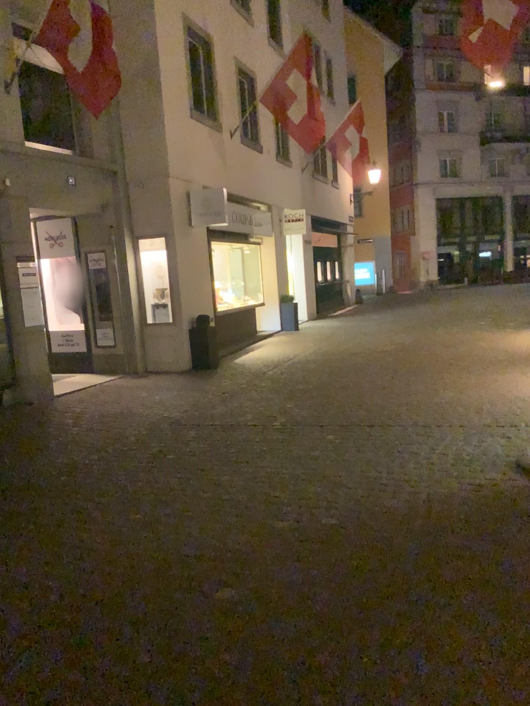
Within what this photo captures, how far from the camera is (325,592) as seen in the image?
2686 mm

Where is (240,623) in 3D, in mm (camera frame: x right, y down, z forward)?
(-103, 1210, 2547)

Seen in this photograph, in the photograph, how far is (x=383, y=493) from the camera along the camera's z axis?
3.74 m

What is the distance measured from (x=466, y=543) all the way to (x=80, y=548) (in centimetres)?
220

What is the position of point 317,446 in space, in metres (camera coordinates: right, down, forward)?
(0.45, 0.85, 4.89)

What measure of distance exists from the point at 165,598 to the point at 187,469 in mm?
1957

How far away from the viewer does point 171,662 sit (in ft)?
7.70

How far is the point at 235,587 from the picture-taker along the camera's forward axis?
2842 mm

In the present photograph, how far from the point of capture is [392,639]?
2.30 meters

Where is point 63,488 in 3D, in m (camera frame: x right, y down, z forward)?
(-1.59, 1.13, 4.64)

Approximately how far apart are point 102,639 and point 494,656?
1610mm

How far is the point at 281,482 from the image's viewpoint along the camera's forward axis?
4191 mm

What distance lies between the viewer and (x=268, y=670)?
222 cm

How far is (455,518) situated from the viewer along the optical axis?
129 inches

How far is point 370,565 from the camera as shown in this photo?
288 cm
